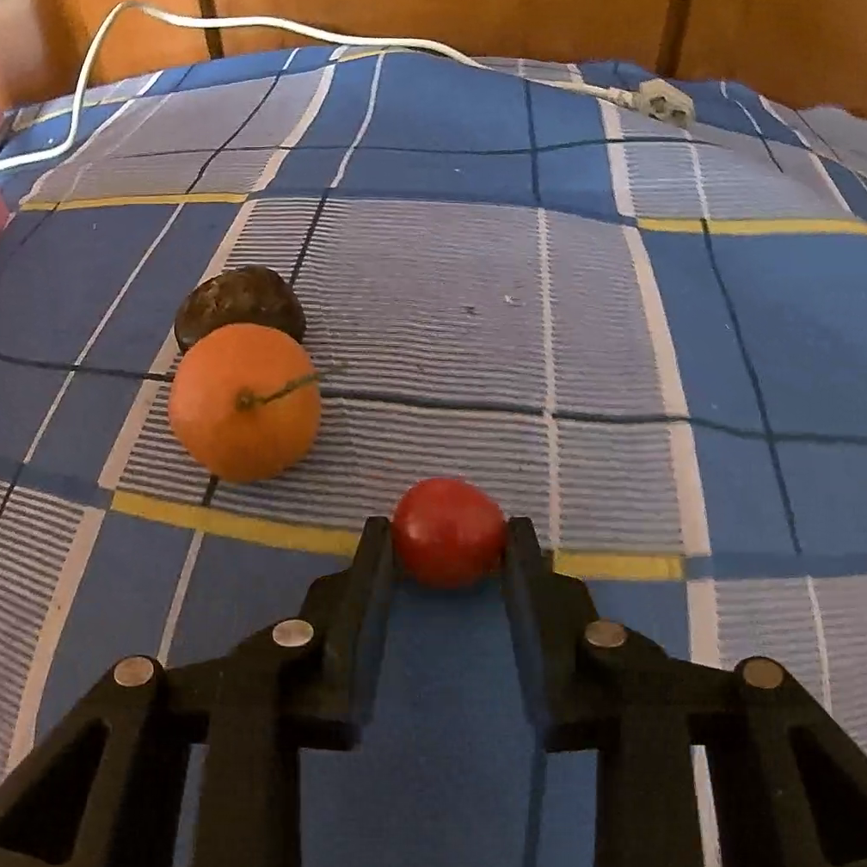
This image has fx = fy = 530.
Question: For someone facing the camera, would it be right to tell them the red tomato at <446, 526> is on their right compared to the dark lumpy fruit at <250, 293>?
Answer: no

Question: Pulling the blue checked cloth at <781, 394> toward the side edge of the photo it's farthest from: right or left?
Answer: left

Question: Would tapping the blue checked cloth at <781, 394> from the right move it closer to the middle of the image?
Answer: yes

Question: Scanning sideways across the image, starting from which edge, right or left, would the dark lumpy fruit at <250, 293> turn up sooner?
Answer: left

